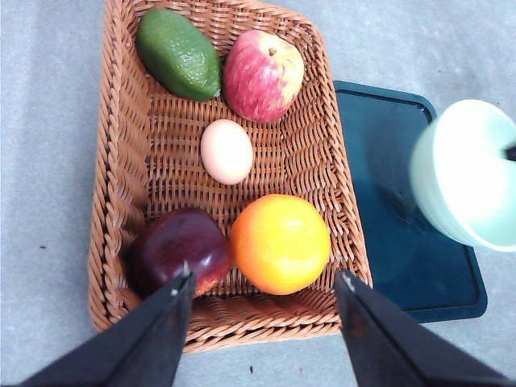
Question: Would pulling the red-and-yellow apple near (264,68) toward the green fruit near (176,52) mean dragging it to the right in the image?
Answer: No.

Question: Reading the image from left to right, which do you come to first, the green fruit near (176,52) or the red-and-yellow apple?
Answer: The green fruit.

